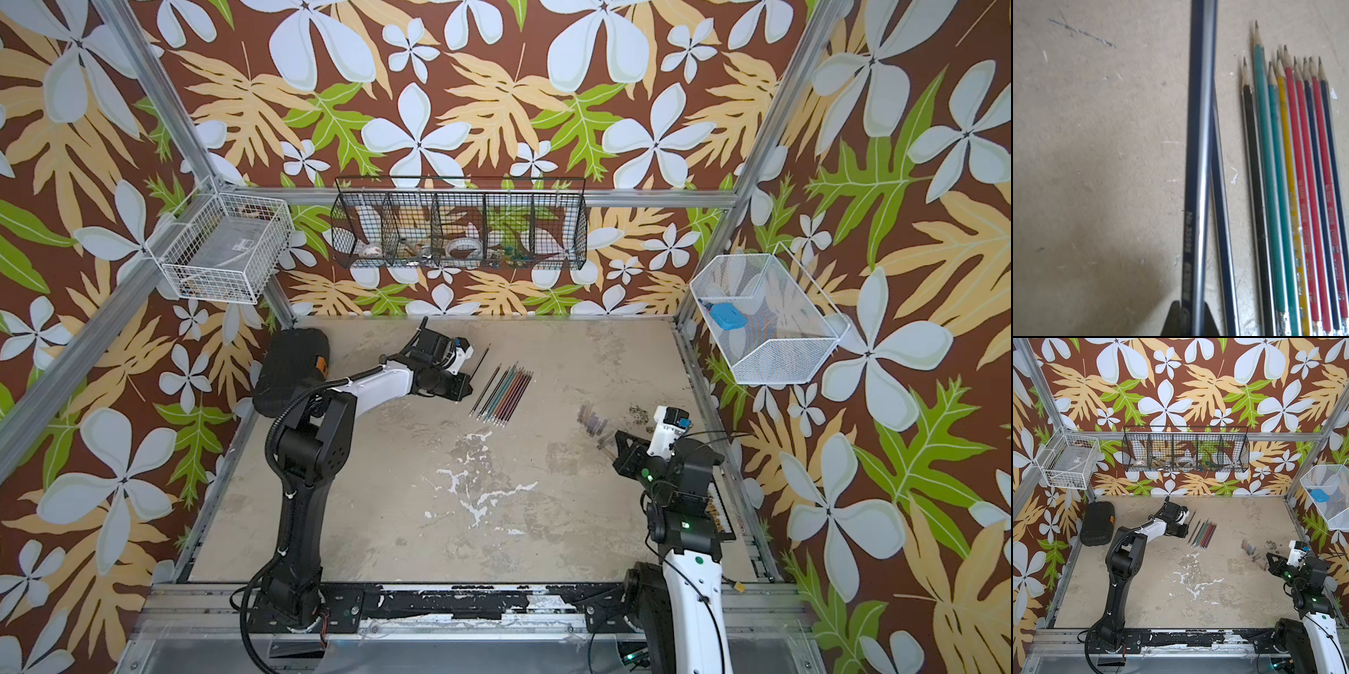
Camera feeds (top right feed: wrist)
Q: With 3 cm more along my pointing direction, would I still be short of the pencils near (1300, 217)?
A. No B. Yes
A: B
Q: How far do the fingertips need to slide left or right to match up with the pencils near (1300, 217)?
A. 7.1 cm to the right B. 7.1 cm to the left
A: A
